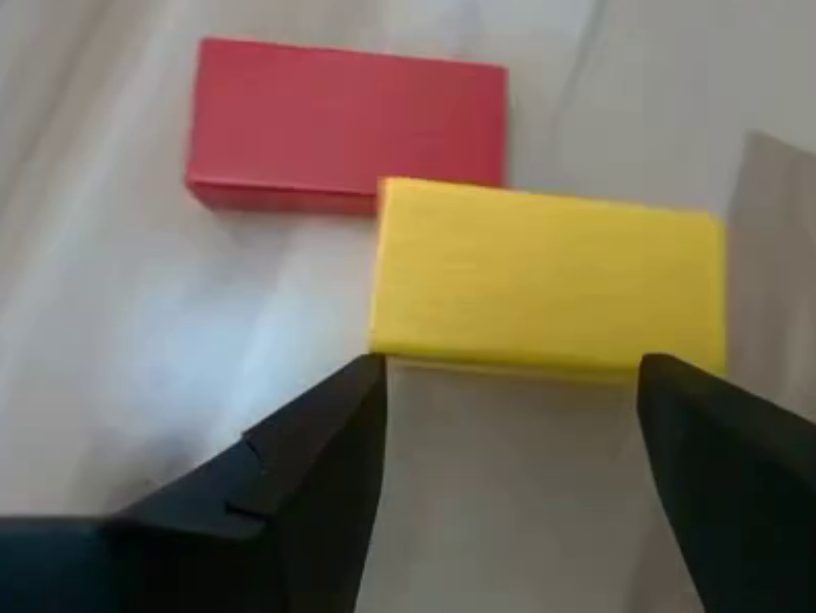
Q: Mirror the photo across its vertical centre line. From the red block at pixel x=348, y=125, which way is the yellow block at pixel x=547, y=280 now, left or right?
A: Left.
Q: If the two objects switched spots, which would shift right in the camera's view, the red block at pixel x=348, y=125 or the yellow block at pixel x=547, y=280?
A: The red block.
